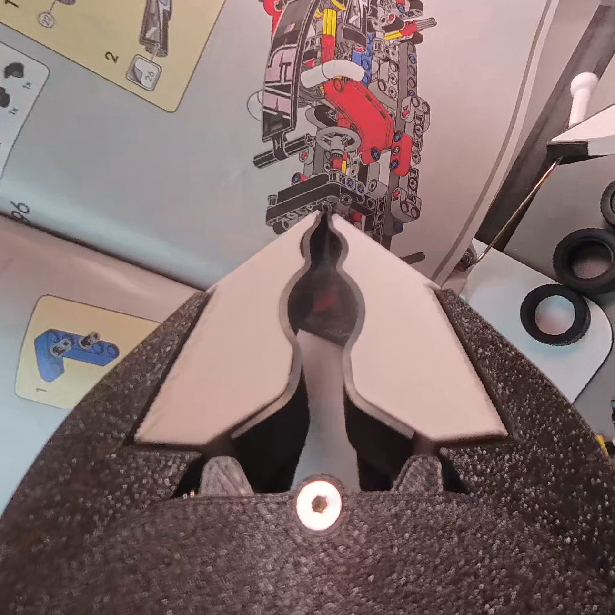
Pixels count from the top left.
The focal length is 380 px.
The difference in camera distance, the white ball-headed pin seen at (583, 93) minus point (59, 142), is 56 mm.
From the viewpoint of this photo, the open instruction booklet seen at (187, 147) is 132 mm away.
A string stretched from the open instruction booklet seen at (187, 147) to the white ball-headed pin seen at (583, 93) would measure 209 mm.
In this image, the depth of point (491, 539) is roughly 51 mm.
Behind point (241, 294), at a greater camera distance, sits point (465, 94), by 43 mm.
